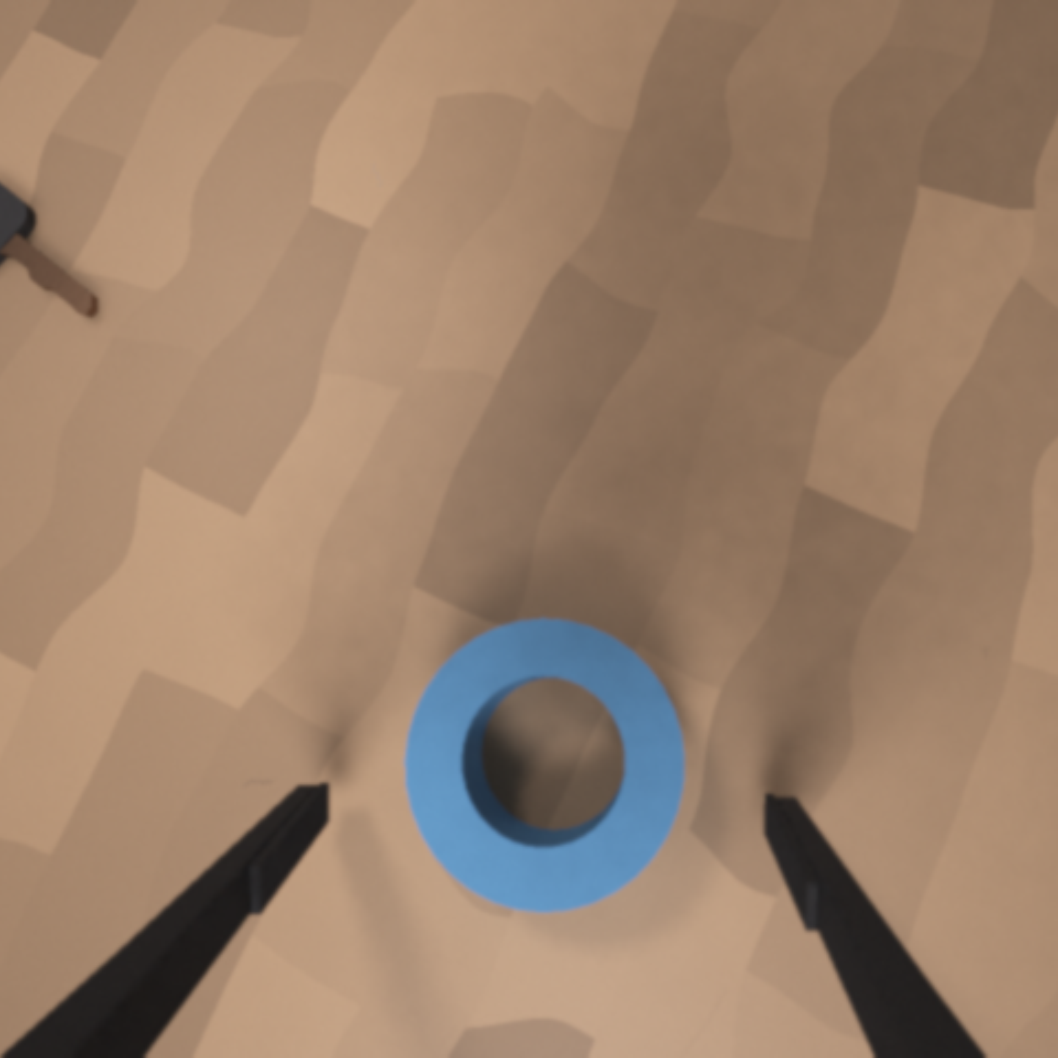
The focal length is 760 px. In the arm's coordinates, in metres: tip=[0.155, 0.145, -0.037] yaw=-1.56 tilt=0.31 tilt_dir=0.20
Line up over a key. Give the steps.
Key: at (1, 234)
Where the gripper would land: (549, 802)
Error right in the image ≈ -0.150 m
Error up in the image ≈ 0.140 m
Image right, in the arm's axes = (cos(yaw), sin(yaw)) = (cos(-1.56), sin(-1.56)) = (0.011, -1.000)
Image up, in the arm's axes = (-sin(yaw), cos(yaw)) = (1.000, 0.011)
Move = error right × image right + error up × image up = -0.150 × (0.011, -1.000) + 0.140 × (1.000, 0.011) = (0.138, 0.152) m
Target = tip + move = (0.155, 0.145) + (0.138, 0.152) = (0.293, 0.297) m
Length of the move = √(0.138² + 0.152²) = 0.205 m
Already lined up (within 0.02 m)? 0.205 ≥ 0.02, so no
